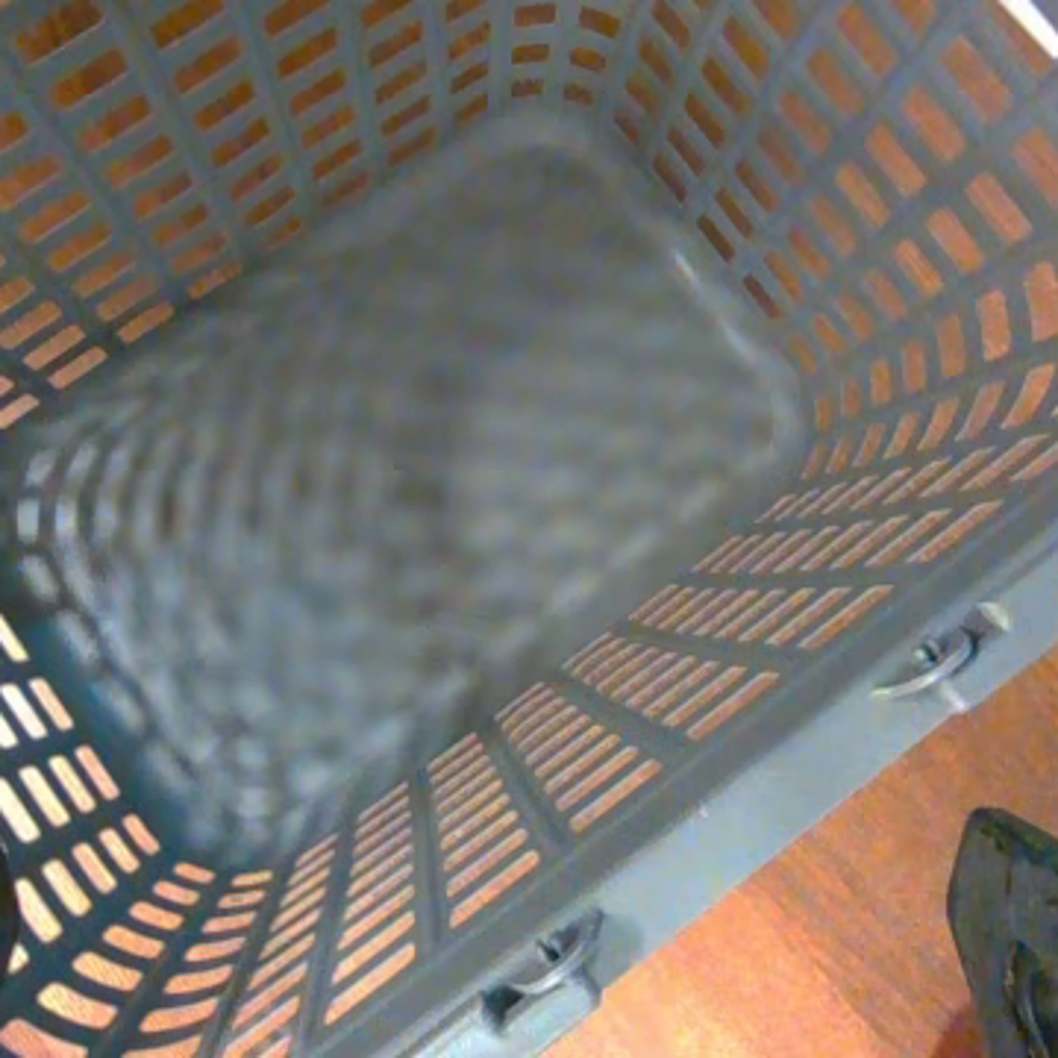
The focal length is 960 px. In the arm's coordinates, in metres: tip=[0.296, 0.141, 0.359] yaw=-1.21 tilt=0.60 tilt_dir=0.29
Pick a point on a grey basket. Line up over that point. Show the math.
Grey basket: at (1053, 210)
Spot straight below the gripper: (449, 712)
Gap right in the image: about 0.176 m
Gap up in the image: about 0.157 m
Image right, in the arm's axes = (cos(yaw), sin(yaw)) = (cos(-1.21), sin(-1.21)) = (0.353, -0.936)
Image up, in the arm's axes = (-sin(yaw), cos(yaw)) = (0.936, 0.353)
Move = gap right * image right + gap up * image up = 0.176 * (0.353, -0.936) + 0.157 * (0.936, 0.353) = (0.209, -0.109) m
Target = tip + move = (0.296, 0.141) + (0.209, -0.109) = (0.505, 0.032) m
Length of the move = sqrt(0.209^2 + (-0.109)^2) = 0.236 m
Lined up to begin with (within 0.02 m)? 0.236 >= 0.02, so no
